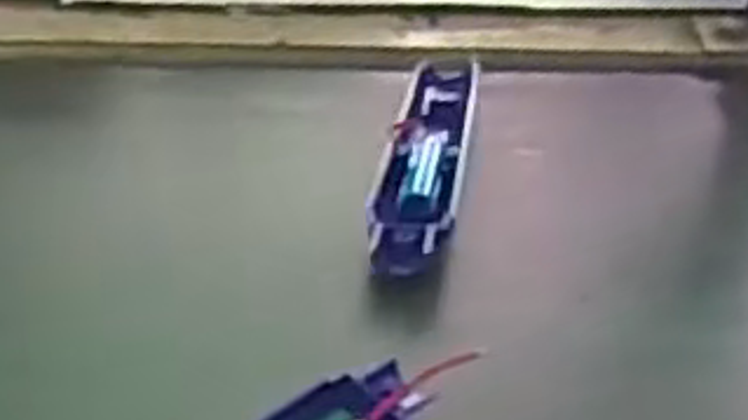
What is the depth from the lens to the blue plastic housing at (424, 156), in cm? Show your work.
Edge pixels: (438, 61), (401, 279)
Real span parallel to the image plane ≈ 10.6 cm
Span in pixels = √((438 − 401)² + (279 − 61)²) = 221 px
Focal length ≈ 1460 px
Distance from the camera = focal length × real span / span in pixels = 1460 × 10.6 / 221 = 70.0 cm
